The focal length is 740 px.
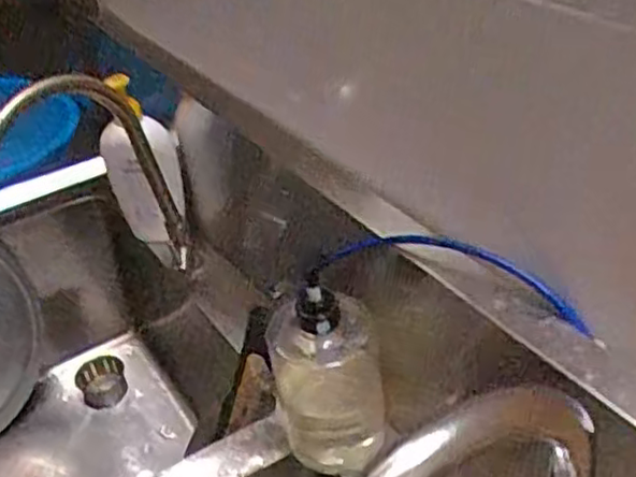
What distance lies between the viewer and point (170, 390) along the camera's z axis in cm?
107.9

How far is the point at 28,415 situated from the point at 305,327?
64.5 cm

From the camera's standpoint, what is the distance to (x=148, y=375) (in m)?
1.09

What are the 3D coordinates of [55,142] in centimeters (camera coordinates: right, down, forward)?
(-44.2, -16.2, 122.5)

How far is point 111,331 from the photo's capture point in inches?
46.90

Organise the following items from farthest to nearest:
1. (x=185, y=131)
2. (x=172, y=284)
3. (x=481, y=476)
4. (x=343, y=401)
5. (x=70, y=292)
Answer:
(x=70, y=292) > (x=172, y=284) > (x=185, y=131) > (x=343, y=401) > (x=481, y=476)

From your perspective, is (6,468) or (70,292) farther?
(70,292)

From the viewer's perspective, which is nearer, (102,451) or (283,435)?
(283,435)

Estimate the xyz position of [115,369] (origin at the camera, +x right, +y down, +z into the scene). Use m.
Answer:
(-0.304, 0.196, 1.095)

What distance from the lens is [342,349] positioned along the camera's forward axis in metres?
0.59

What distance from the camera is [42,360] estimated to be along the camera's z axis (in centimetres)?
108.4

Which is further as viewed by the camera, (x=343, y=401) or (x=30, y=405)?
(x=30, y=405)

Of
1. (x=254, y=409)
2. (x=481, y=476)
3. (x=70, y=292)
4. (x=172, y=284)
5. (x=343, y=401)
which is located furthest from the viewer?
(x=70, y=292)

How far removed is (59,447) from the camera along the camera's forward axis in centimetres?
103.1

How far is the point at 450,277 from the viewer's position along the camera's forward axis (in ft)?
1.68

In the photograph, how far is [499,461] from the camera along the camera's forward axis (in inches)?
22.53

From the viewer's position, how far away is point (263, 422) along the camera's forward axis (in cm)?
69.0

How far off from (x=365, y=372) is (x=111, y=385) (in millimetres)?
561

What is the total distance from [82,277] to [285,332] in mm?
691

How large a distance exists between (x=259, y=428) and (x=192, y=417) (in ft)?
1.27

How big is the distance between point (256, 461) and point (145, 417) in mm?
441

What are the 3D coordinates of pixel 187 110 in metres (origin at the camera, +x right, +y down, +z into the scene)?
(-0.140, -0.138, 0.785)

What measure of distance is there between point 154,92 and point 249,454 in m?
0.42
